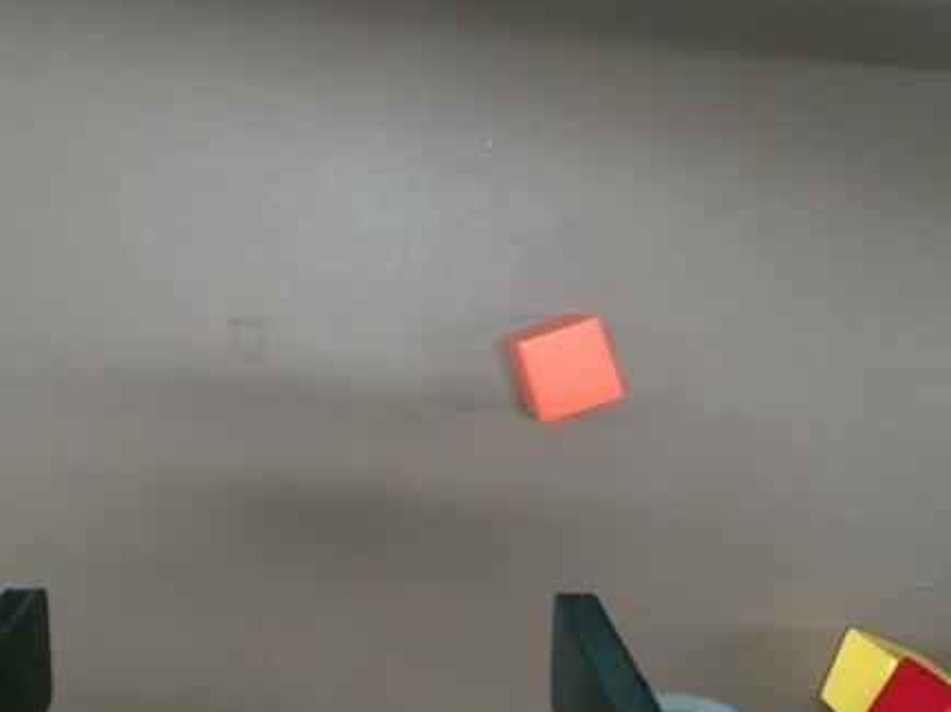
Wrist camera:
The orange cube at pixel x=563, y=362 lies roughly 35 cm from the fingertips.
